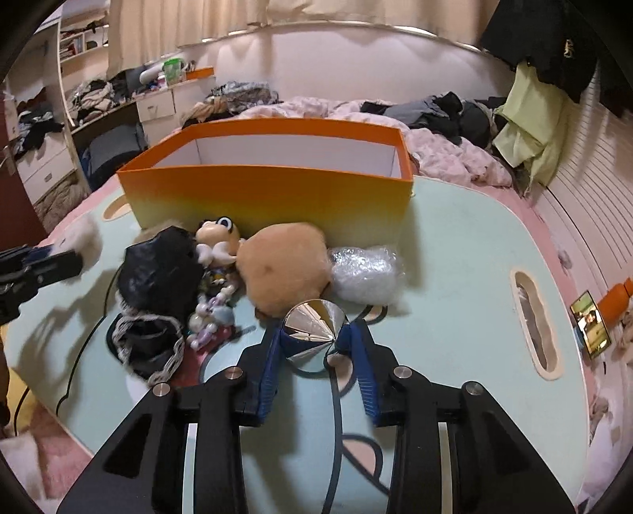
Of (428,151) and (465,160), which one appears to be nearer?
(428,151)

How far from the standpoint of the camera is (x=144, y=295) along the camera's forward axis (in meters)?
0.10

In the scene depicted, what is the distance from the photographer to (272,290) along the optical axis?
11.4 cm

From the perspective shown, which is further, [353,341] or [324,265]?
[324,265]

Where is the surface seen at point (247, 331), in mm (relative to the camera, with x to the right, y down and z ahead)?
(-37, 36, 127)

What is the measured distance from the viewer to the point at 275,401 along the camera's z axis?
3.95 inches

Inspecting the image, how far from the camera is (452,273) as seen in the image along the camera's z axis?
0.508 feet

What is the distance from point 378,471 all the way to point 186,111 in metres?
1.61

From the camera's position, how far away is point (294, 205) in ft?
0.43

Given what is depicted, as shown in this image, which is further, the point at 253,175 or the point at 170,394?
the point at 253,175

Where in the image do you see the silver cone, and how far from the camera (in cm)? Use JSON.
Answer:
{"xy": [314, 322], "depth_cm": 10.7}

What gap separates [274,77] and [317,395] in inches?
61.25

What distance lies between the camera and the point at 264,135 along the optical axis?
221mm

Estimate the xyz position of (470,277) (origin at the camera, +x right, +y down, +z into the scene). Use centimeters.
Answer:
(11.4, 0.9, 15.2)

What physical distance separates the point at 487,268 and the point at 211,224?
0.20m

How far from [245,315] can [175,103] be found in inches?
57.82

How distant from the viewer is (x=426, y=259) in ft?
0.54

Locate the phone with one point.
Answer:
(592, 324)

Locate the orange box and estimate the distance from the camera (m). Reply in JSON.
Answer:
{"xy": [268, 194], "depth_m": 0.128}

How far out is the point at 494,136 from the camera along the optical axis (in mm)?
736
